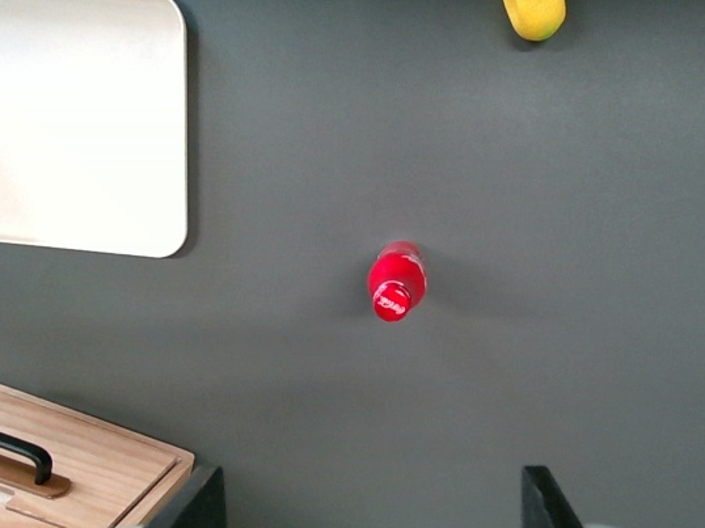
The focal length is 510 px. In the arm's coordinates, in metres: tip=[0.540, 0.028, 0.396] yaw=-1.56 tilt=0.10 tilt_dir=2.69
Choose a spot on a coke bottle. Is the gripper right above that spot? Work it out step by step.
Coke bottle: at (396, 284)
Where the gripper would land: (399, 309)
Error right in the picture ≈ -0.003 m
Error up in the picture ≈ 0.017 m
Picture right, in the arm's axes = (cos(yaw), sin(yaw)) = (cos(-1.56), sin(-1.56)) = (0.011, -1.000)
Picture up, in the arm's axes = (-sin(yaw), cos(yaw)) = (1.000, 0.011)
Move = error right × picture right + error up × picture up = -0.003 × (0.011, -1.000) + 0.017 × (1.000, 0.011) = (0.017, 0.003) m
New position = tip + move = (0.540, 0.028) + (0.017, 0.003) = (0.557, 0.031) m
Distance to move = √(0.017² + 0.003²) = 0.017 m
Lined up (within 0.02 m)? 0.017 < 0.02, so yes
